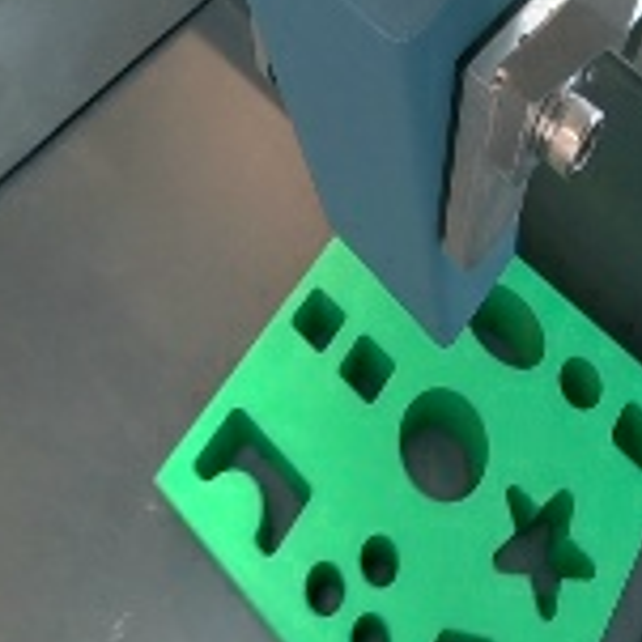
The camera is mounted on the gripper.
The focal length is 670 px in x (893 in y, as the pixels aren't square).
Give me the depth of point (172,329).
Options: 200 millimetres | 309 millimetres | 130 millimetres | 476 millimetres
476 millimetres
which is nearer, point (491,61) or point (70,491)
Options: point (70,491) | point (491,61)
point (491,61)
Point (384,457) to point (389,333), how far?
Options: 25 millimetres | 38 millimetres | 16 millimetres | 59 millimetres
59 millimetres
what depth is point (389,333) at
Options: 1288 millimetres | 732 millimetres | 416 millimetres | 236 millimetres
416 millimetres
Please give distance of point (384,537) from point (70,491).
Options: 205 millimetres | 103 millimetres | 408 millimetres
205 millimetres
